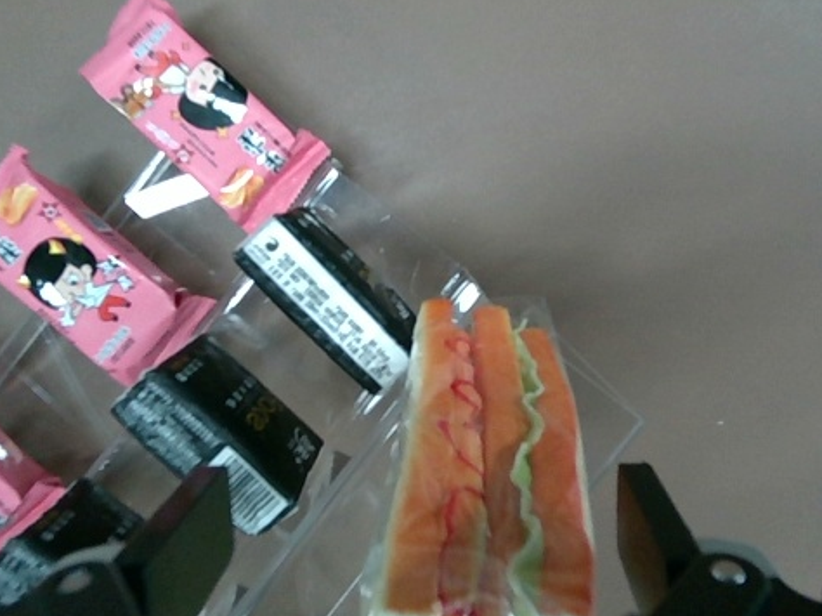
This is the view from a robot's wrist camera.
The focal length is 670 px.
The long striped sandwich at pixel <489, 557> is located 2 centimetres from the end effector's fingertips.
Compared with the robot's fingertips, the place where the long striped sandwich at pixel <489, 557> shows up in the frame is lower.
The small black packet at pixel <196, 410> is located 13 centimetres from the end effector's fingertips.
